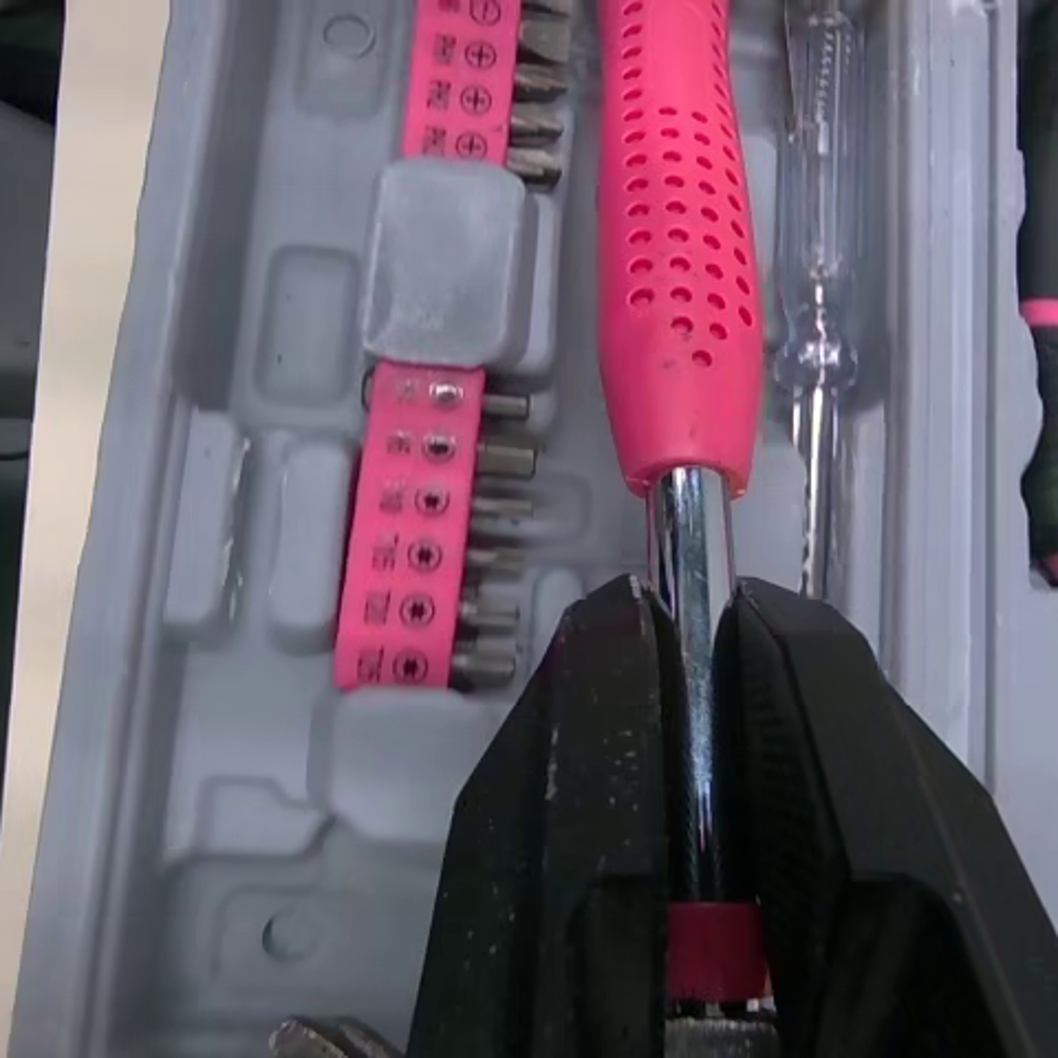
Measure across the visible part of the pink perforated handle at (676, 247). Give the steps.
Real size ≈ 2.0 cm
Endpoints: (600, 247), (752, 247)
Size in the image = 752 - 600 = 152 px
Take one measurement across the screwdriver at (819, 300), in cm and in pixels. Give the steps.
Real size ≈ 1.1 cm
Endpoints: (781, 300), (851, 300)
Size in the image = 851 - 781 = 70 px
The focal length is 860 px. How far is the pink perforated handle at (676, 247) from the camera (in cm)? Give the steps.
Depth = focal length * real size / size in the image = 860 * 2.0 / 152 = 11.3 cm
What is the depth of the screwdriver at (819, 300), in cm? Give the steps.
Depth = focal length * real size / size in the image = 860 * 1.1 / 70 = 13.5 cm
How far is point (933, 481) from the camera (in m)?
0.132
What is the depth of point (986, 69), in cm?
14.3
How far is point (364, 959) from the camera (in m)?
0.122
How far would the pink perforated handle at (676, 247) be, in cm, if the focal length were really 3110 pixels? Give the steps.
Depth = focal length * real size / size in the image = 3110 * 2.0 / 152 = 40.9 cm
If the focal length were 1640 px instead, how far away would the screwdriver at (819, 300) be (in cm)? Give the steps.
Depth = focal length * real size / size in the image = 1640 * 1.1 / 70 = 25.8 cm
